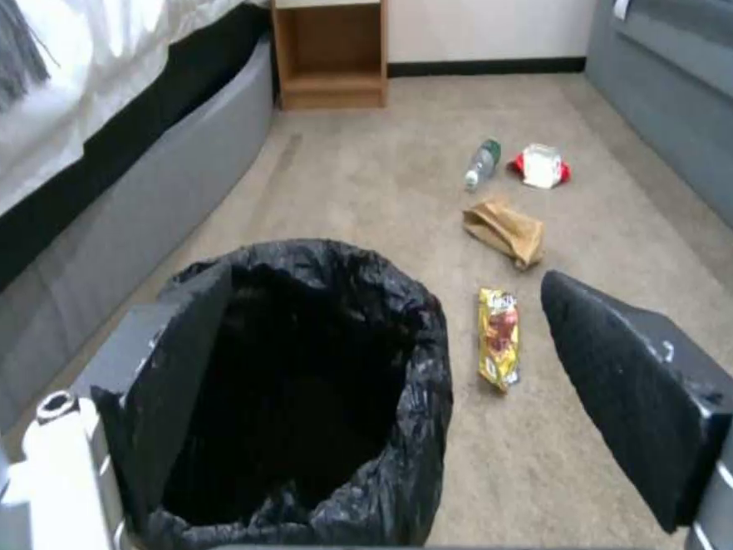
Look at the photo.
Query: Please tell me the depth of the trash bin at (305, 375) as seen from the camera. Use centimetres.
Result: Approximately 45.4 cm.
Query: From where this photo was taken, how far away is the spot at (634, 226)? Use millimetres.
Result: It's roughly 940 mm from the lens.
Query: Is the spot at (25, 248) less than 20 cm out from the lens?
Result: no
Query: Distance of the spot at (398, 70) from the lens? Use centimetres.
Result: I'd estimate 177.7 cm.
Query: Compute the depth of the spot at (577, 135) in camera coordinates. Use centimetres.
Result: The depth is 130.1 cm.
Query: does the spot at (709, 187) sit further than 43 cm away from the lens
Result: yes
